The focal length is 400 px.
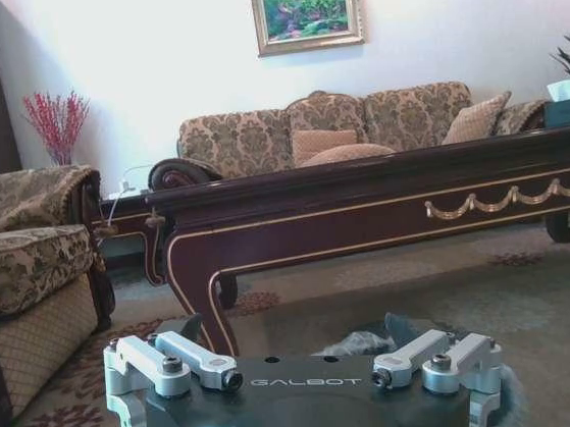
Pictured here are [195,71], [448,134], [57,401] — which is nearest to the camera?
[57,401]

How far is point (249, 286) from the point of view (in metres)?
1.913

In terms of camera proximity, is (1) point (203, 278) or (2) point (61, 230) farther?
(2) point (61, 230)

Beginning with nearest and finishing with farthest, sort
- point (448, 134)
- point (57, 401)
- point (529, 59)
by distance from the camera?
point (57, 401), point (448, 134), point (529, 59)

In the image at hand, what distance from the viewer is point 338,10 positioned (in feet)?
9.989

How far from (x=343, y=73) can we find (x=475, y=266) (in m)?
1.934

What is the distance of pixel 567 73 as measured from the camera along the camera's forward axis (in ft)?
10.803

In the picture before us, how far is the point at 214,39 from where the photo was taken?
2954 mm

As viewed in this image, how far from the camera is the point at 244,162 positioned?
269.4cm

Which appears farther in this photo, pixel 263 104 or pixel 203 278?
pixel 263 104

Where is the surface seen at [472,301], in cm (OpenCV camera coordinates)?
(62.0, 29.1, 133.1)

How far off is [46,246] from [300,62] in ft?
8.012

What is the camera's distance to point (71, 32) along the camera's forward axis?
2.823 m

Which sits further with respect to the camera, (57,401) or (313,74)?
(313,74)

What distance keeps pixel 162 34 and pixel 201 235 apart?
2.515 meters

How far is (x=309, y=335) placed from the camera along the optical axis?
1.257 meters

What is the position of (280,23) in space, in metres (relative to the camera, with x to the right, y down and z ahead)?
(-0.031, -1.396, 3.002)

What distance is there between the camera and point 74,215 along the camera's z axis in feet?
4.727

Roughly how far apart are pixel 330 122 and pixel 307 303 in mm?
1597

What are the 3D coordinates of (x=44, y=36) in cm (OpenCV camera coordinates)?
(-169.5, -125.1, 280.2)

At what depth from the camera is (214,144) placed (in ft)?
8.839

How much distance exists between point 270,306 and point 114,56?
7.506 ft

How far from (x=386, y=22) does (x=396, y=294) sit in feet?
7.840
